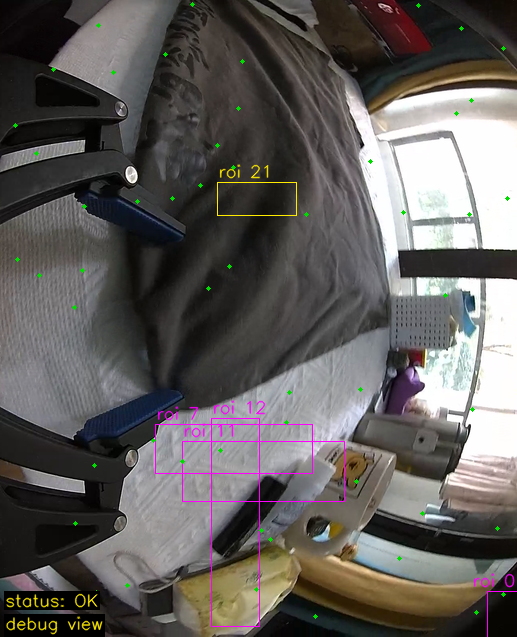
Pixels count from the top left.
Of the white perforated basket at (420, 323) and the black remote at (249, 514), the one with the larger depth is the white perforated basket.
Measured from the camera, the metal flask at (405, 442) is 22.4 centimetres away.
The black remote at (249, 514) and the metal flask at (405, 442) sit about 20.8 centimetres from each other.
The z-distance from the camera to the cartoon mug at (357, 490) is 16.8 centimetres.
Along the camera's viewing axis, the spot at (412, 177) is 143.2 centimetres out.
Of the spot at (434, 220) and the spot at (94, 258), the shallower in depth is the spot at (94, 258).
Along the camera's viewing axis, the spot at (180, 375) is 11.7 centimetres out.
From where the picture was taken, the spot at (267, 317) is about 15.4 centimetres away.
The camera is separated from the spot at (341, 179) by 21.1 centimetres.
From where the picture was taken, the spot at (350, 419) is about 27.7 centimetres away.
